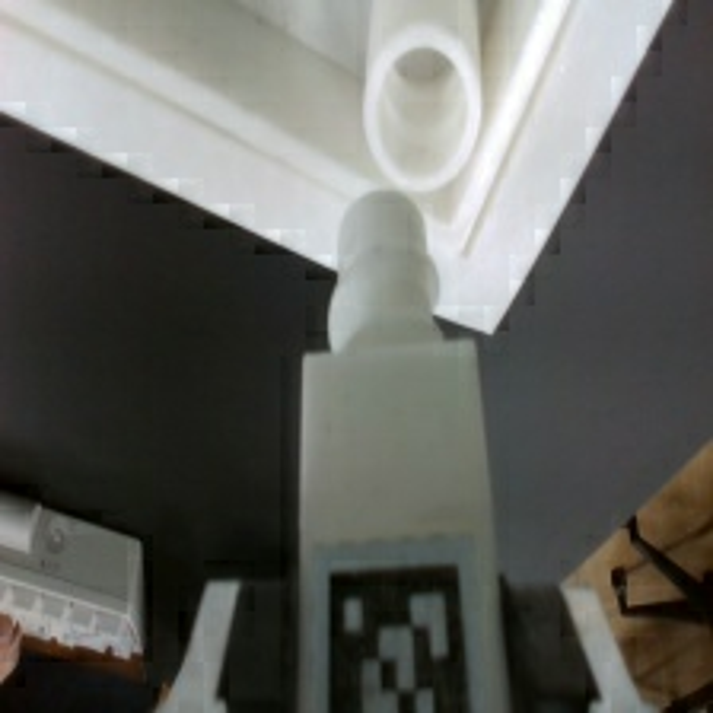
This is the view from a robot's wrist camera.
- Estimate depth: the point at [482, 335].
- 9.1 in
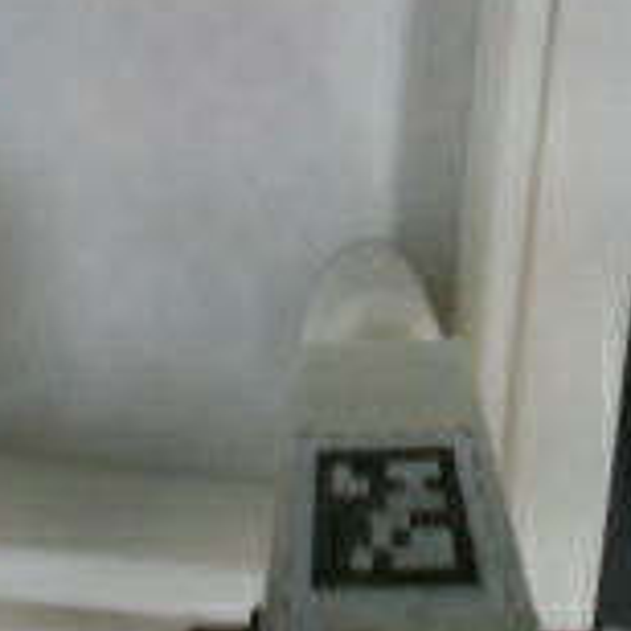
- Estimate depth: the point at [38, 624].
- 5.3 in
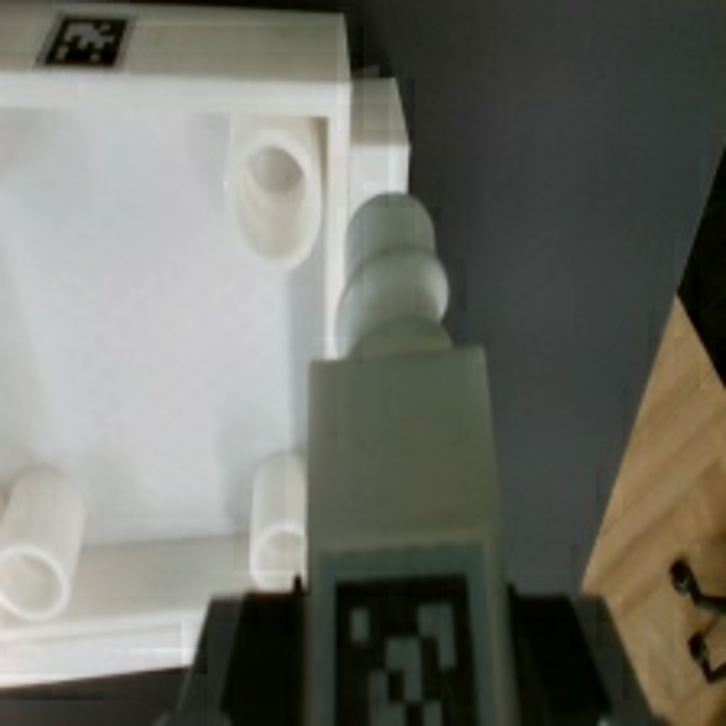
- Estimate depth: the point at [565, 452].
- 11.4 in
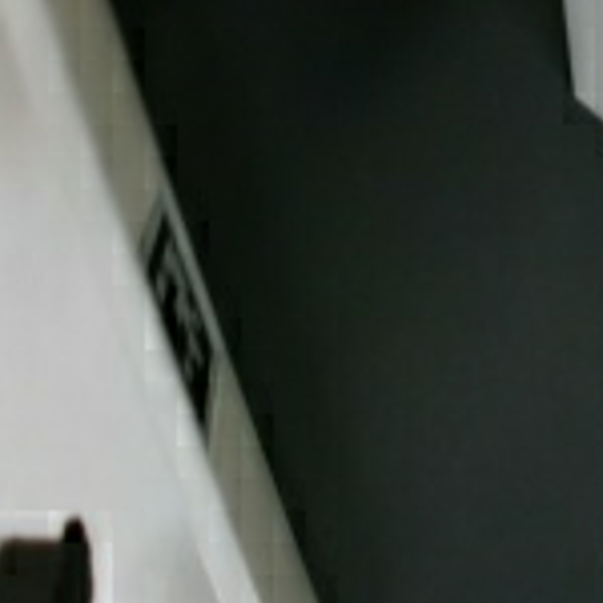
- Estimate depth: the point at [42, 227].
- 5.2 in
